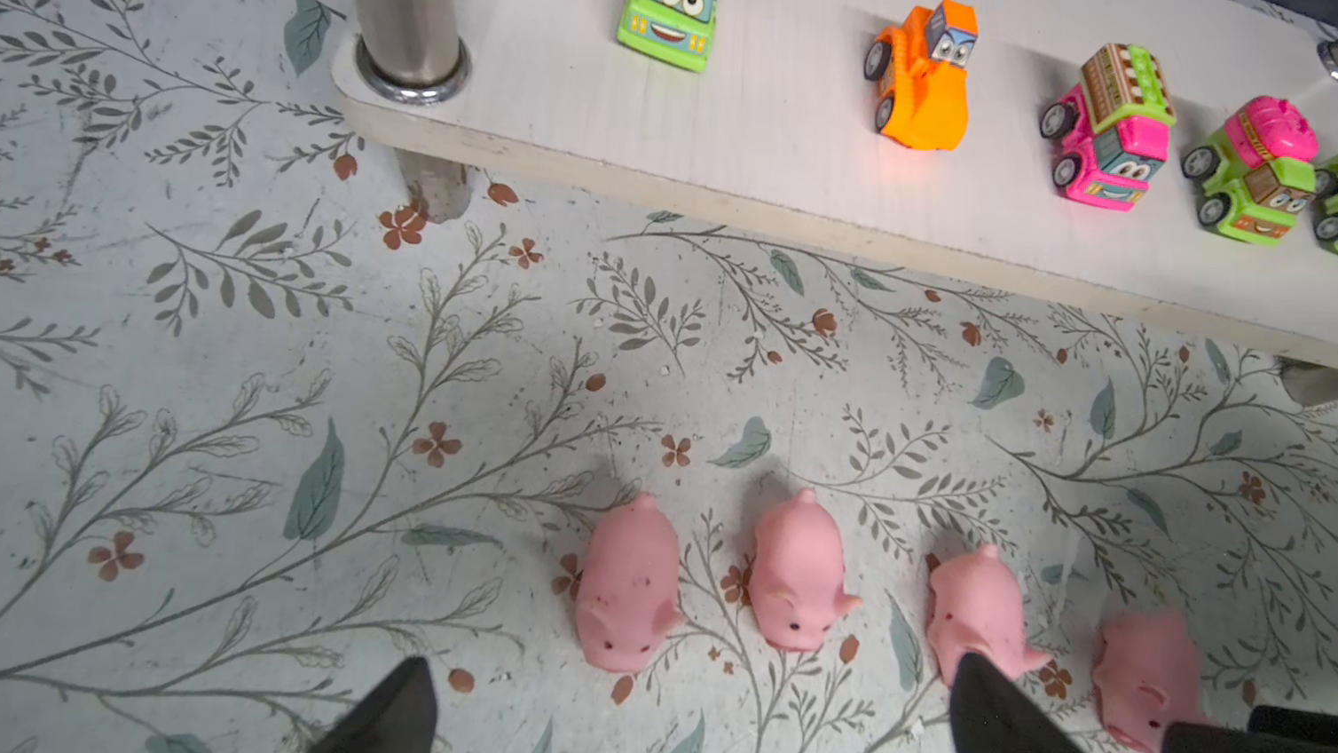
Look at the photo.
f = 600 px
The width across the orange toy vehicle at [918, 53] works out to 0.037 m.
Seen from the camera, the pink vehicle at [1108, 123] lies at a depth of 0.219 m.
